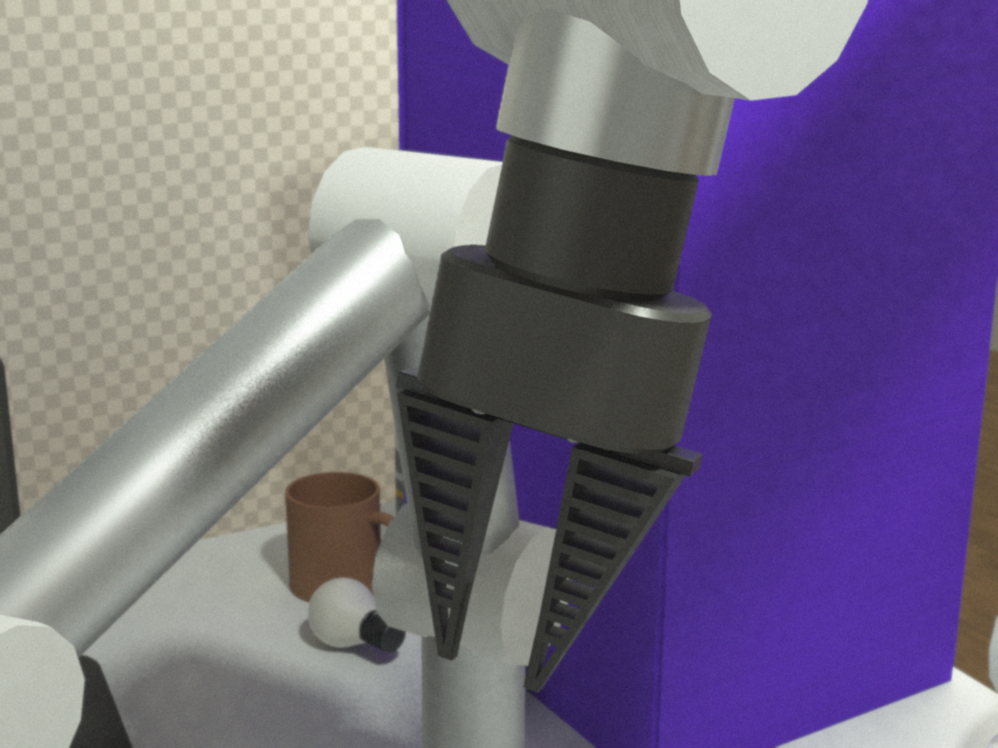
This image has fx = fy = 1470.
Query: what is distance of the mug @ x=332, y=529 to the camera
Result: 1170 millimeters.
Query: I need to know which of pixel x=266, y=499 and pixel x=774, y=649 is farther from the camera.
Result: Pixel x=266, y=499.
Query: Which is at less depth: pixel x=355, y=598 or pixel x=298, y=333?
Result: Pixel x=298, y=333.
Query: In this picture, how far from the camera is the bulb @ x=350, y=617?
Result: 1096 millimeters.
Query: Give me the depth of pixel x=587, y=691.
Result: 992 millimeters.
